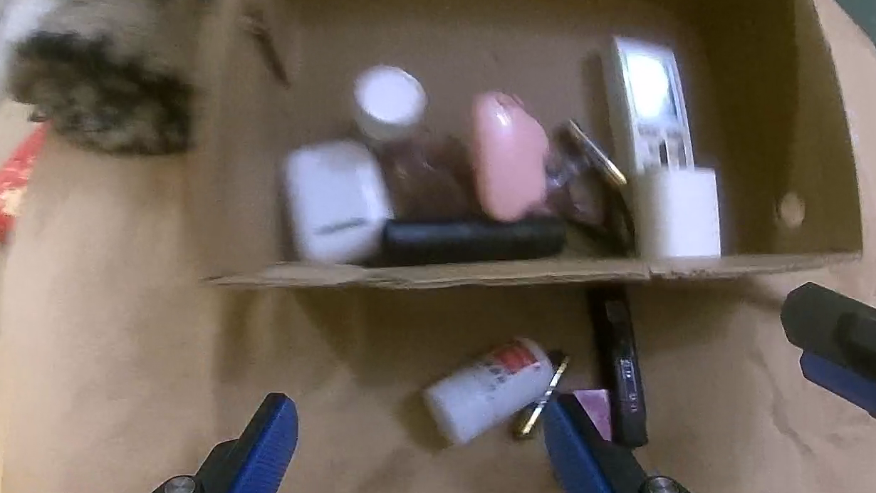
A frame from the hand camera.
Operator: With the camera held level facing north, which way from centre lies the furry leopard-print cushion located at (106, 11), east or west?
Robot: west
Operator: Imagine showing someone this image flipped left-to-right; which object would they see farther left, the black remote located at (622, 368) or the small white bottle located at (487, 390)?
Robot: the black remote
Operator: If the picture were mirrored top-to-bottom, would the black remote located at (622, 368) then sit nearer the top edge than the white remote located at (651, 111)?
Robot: yes
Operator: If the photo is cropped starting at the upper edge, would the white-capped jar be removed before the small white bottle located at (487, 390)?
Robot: yes
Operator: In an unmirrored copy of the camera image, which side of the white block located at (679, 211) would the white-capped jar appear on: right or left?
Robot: left
